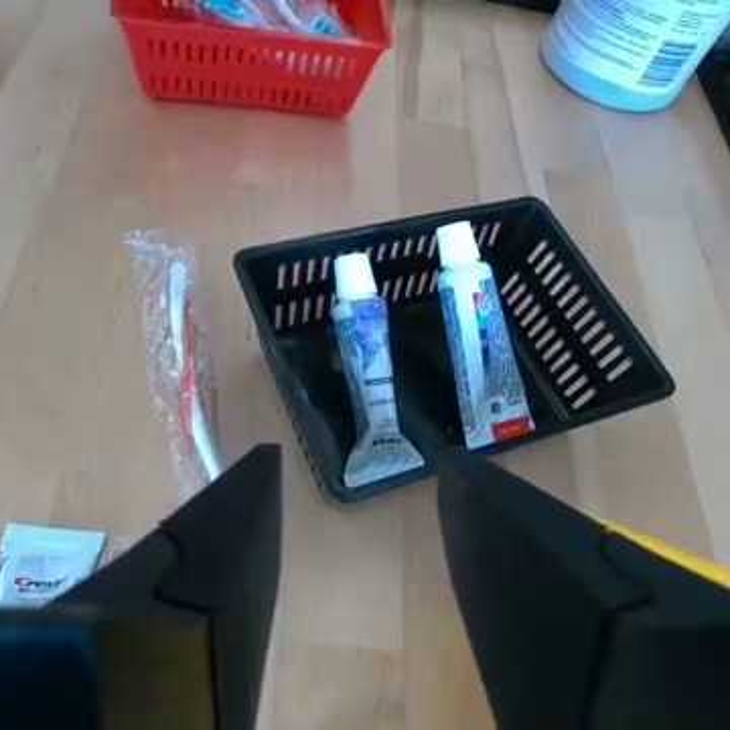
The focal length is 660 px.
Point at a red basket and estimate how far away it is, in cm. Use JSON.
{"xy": [201, 61], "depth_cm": 36.0}
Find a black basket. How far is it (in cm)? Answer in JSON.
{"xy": [595, 374], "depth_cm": 29.4}
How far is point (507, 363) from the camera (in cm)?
29.2
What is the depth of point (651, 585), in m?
0.062
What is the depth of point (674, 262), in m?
0.385
